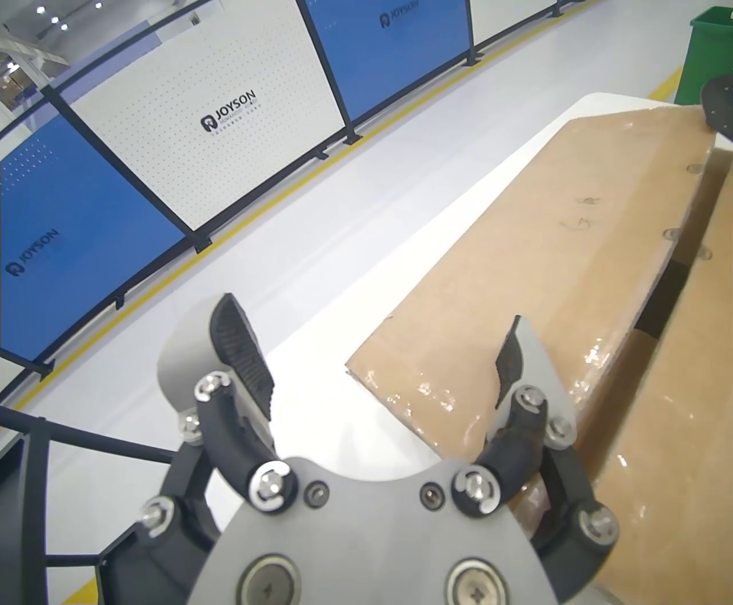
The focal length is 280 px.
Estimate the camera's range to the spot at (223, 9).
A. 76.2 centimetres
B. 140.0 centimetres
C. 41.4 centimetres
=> B
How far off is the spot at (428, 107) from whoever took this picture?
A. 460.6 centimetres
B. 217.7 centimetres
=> B
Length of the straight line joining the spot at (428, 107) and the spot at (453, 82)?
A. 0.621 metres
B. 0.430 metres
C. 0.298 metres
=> B
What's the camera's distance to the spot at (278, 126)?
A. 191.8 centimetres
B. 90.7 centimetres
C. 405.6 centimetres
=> A
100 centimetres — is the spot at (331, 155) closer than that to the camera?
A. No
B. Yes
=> A
